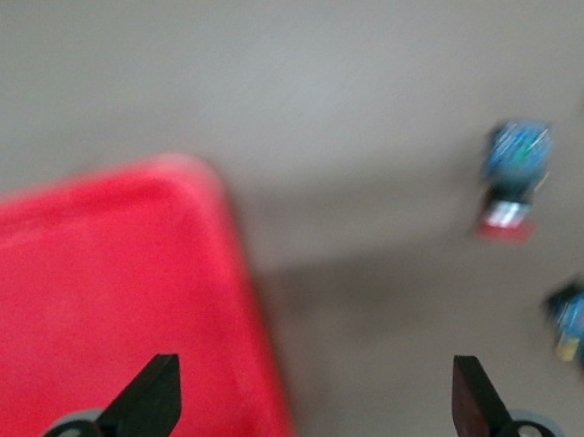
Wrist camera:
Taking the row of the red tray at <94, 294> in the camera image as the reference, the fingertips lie below it.
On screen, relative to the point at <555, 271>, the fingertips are lower.
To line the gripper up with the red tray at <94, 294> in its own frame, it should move 181 mm left and 32 mm down.
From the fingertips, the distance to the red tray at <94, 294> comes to 258 mm.
